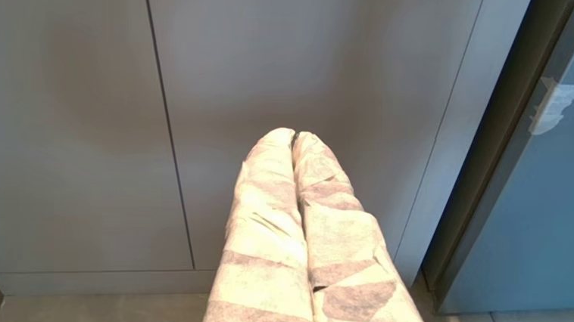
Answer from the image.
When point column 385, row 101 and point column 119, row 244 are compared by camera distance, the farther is point column 119, row 244.
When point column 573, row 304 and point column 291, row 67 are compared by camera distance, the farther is point column 573, row 304.
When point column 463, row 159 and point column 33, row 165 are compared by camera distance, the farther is point column 463, row 159.
